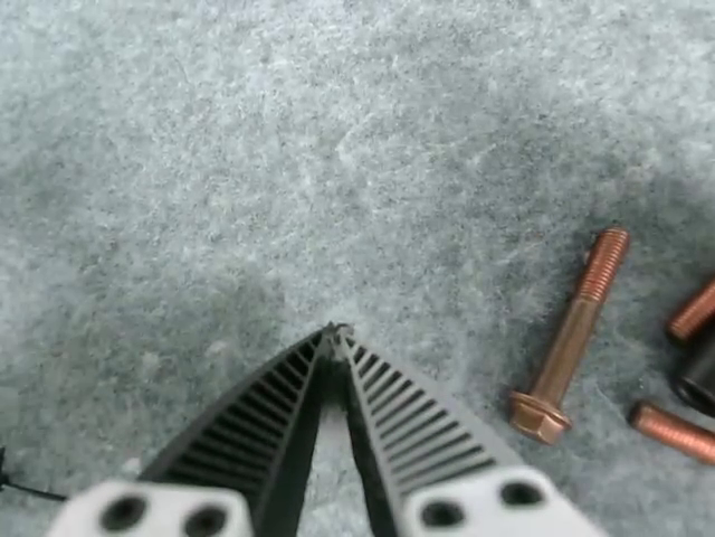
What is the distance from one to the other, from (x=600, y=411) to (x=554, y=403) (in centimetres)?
2.0

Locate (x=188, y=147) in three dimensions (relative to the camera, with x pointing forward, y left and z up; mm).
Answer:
(189, 63, 46)

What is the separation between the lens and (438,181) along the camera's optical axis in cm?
17.9

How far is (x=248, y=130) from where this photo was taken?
0.620ft

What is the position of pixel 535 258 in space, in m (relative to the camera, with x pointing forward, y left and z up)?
(0.170, -0.061, 0.004)

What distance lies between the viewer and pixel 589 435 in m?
0.16

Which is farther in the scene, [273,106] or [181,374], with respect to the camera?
[273,106]

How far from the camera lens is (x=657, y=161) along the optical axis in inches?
6.88

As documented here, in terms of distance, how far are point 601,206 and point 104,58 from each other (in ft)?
0.65

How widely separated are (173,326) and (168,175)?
57 millimetres

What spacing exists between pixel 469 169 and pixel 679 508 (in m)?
0.12

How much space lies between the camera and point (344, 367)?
120 mm

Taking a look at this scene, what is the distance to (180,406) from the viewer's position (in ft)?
0.55

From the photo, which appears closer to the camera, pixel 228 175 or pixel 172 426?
pixel 172 426

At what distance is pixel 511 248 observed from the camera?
0.17 meters

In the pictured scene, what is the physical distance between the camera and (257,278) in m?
0.17

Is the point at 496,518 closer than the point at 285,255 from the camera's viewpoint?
Yes
